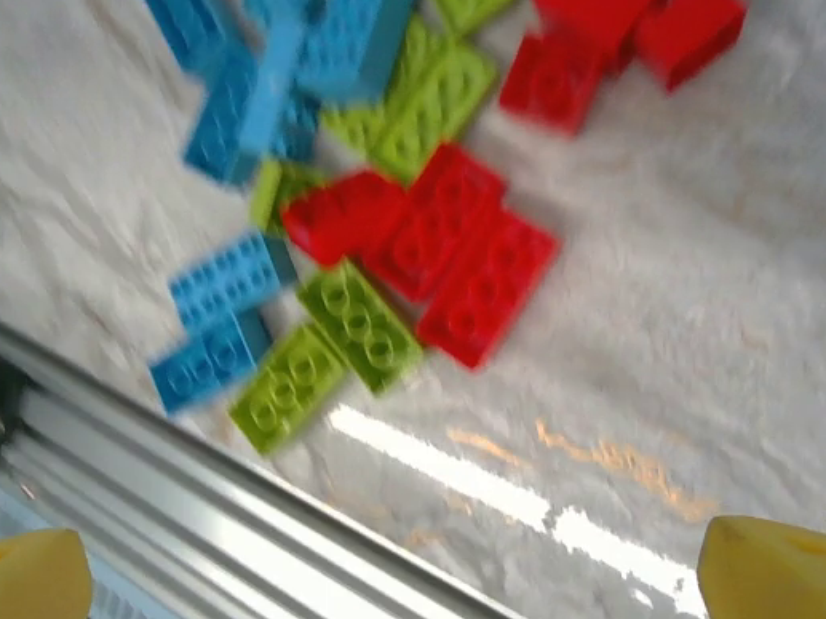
**Distance check: which is farther from the gripper's fingertips, the light blue lego at column 248, row 271 or the lime green brick at column 369, row 335?**
the light blue lego

**Does the small red lego at column 681, row 39 sit left of your fingertips? Yes or no?**
no

**When the lime green brick at column 369, row 335 is moved to the blue brick at column 222, row 354, does it go right or left in the photo?**
left

**Which way does the light blue lego at column 248, row 271 have to go in the picture to reach the small red lego at column 681, row 39? Up or down?**
up

**moving the gripper 0.09 m forward: do the fingertips end up past the small red lego at column 681, row 39? Yes or no?**
no

